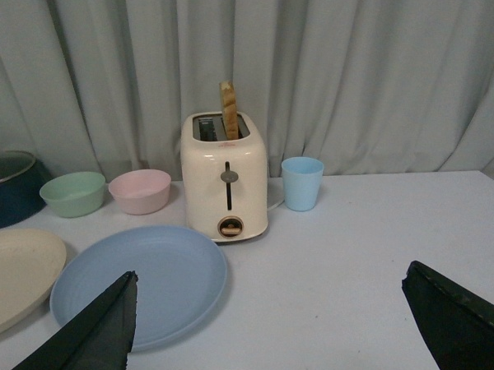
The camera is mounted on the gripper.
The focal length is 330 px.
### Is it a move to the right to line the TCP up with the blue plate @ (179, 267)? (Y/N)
N

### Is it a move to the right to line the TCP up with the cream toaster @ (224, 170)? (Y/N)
N

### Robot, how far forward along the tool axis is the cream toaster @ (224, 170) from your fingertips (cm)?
34.7 cm

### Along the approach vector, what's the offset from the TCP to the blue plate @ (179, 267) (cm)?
29.6 cm

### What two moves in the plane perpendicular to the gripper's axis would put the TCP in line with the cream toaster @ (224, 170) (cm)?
1.8 cm left, then 12.7 cm down

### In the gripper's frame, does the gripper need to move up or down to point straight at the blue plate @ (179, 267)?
down

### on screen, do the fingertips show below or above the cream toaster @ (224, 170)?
below

